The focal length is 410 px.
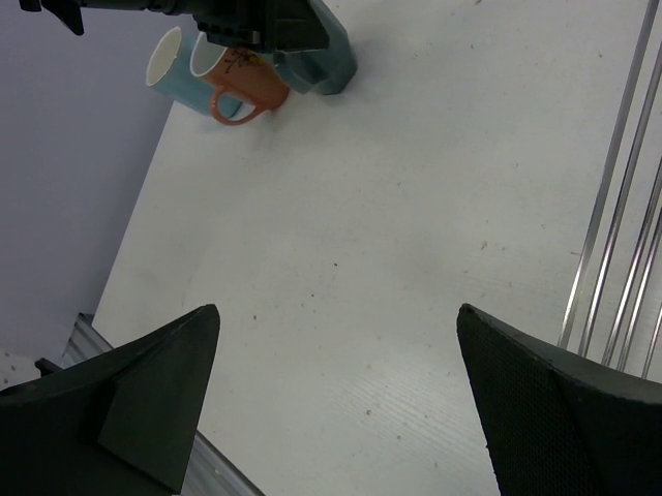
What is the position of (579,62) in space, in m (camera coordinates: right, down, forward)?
(0.176, -0.141, 0.294)

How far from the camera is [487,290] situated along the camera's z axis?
0.962 ft

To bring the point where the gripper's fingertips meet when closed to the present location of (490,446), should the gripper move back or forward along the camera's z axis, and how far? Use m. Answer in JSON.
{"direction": "back", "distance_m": 0.034}

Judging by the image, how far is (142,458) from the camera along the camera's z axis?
0.090 metres

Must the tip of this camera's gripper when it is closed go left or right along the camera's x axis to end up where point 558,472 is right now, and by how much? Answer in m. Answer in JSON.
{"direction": "right", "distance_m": 0.045}

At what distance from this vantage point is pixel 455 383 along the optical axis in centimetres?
29.0

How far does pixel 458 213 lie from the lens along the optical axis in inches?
12.74

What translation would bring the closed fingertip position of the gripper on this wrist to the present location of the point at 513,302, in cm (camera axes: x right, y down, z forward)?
(12.2, 1.5, 13.1)

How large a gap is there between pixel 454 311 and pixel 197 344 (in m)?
0.223

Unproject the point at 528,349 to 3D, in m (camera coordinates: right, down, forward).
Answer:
(0.045, 0.023, 0.096)

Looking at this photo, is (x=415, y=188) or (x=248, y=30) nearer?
(x=248, y=30)

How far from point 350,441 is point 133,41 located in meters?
0.749

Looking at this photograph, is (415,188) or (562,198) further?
(415,188)

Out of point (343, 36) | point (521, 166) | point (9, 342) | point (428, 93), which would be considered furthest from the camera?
point (9, 342)

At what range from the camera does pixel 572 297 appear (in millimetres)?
258

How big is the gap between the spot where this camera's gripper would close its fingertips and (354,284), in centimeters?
22.2

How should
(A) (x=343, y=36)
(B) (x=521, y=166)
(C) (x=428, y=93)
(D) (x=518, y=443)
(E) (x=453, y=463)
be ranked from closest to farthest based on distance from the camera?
1. (D) (x=518, y=443)
2. (E) (x=453, y=463)
3. (B) (x=521, y=166)
4. (C) (x=428, y=93)
5. (A) (x=343, y=36)

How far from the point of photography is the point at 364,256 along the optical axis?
372 mm

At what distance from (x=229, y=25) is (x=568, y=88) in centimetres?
25.9

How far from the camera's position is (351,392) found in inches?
13.53

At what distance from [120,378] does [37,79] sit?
2.465 feet

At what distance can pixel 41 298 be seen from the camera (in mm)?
687

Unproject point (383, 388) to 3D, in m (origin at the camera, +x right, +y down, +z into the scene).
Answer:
(0.035, 0.107, 0.326)

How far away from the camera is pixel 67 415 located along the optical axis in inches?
2.58

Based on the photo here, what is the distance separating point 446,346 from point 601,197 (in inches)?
5.71

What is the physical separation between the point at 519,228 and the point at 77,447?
0.942 feet

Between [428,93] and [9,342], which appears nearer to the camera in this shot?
[428,93]
